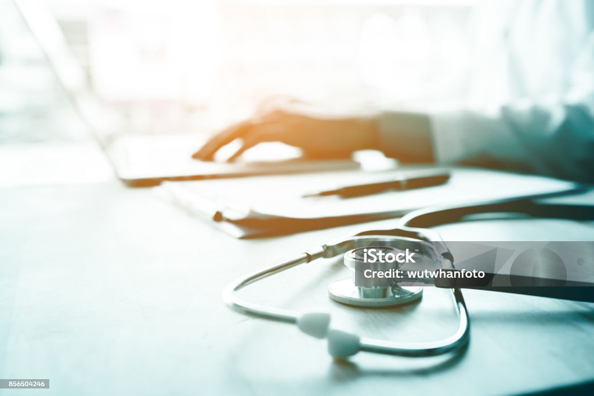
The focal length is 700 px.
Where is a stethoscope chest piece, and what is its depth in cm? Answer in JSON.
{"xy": [369, 287], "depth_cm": 34.1}
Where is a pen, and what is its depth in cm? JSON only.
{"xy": [387, 186], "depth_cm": 53.0}
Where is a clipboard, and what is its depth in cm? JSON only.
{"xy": [334, 211], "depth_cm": 46.4}
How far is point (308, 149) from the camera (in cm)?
71.9
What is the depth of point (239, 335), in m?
0.322
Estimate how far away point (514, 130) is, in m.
0.638
